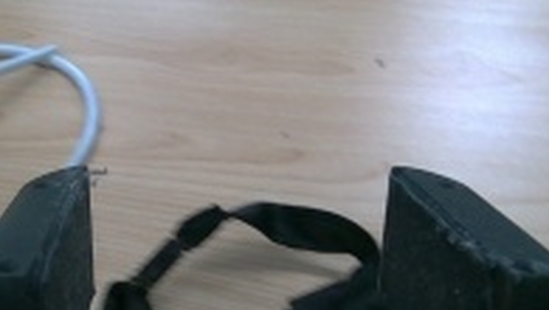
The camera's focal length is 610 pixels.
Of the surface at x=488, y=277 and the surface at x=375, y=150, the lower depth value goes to the surface at x=488, y=277.
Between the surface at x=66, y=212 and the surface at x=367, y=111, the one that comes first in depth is the surface at x=66, y=212.
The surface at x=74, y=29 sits 31 cm from the camera.
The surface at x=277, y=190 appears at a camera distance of 23 cm.
